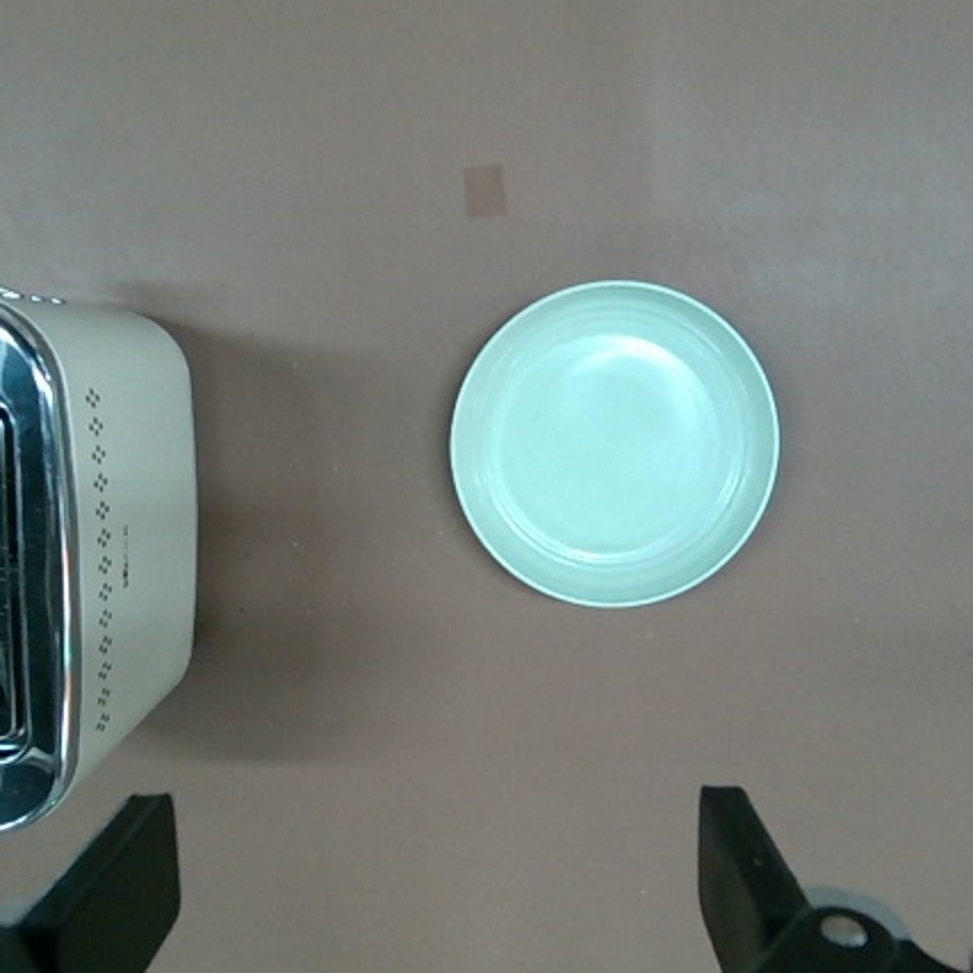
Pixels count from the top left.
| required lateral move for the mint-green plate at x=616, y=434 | right |
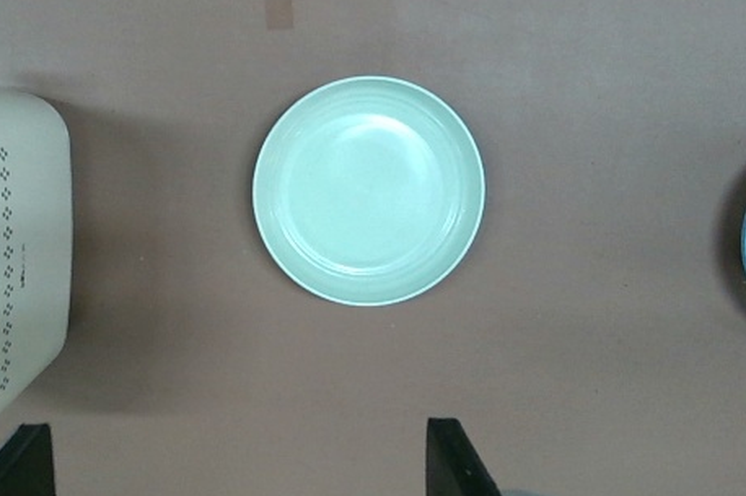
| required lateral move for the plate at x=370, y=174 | right |
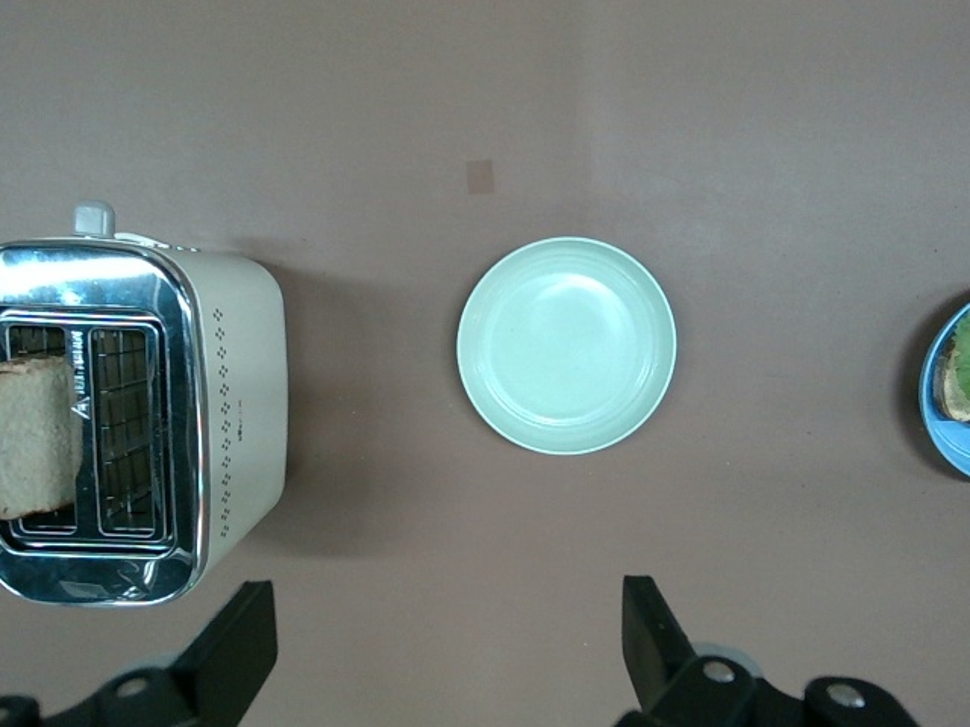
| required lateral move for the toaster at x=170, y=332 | left |
